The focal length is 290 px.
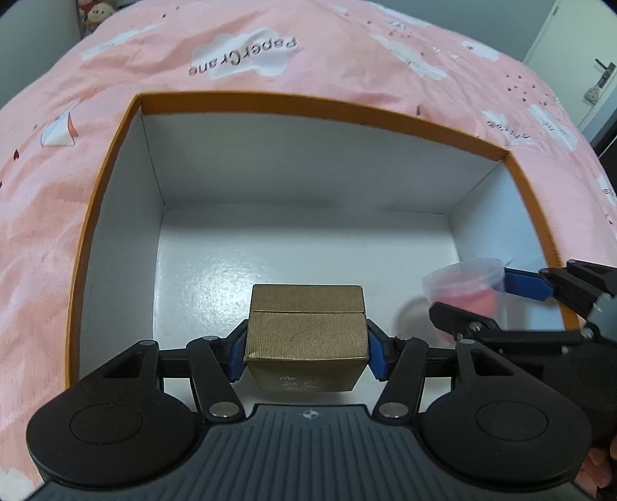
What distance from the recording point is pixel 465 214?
266 millimetres

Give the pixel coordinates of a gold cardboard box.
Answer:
(306, 335)

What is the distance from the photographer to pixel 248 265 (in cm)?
22.3

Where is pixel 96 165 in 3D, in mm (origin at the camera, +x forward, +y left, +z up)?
(186, 181, 78)

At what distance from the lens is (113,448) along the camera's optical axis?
0.039 m

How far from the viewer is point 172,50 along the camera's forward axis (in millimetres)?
327

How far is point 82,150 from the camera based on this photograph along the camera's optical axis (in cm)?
18.7

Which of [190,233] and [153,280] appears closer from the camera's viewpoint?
[153,280]

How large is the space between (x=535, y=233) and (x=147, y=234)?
301 millimetres

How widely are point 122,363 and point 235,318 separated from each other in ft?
0.436

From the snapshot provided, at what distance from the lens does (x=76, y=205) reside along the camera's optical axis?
168 millimetres

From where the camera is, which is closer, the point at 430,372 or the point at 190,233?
the point at 430,372

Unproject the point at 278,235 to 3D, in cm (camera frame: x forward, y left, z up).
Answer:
(23.7, 2.6, 1.8)

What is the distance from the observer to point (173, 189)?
20.3cm

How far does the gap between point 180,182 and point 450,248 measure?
263mm

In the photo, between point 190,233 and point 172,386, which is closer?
point 172,386

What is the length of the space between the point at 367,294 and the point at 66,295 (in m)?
0.225

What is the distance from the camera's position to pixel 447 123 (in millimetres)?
359

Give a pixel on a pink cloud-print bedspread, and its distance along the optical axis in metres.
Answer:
(269, 46), 0.345 metres
